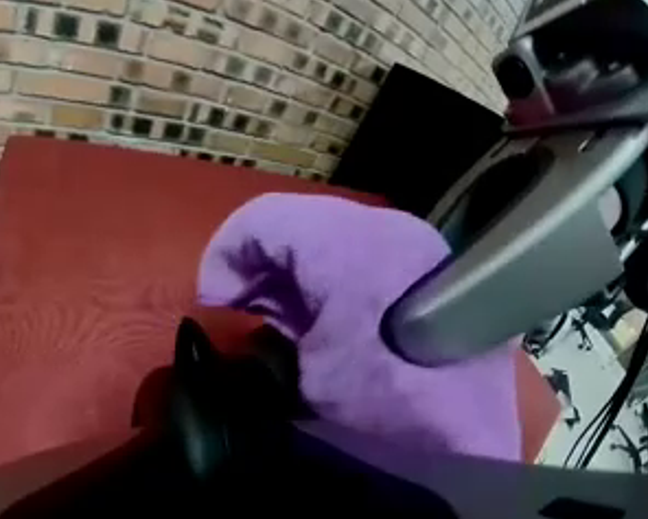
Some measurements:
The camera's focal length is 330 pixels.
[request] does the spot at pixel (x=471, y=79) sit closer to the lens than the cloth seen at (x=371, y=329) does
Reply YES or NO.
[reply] NO
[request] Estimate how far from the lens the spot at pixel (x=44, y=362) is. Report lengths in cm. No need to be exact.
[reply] 16 cm
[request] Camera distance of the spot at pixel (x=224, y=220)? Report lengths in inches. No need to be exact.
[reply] 16 in
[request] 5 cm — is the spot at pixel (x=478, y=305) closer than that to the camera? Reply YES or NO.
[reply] NO
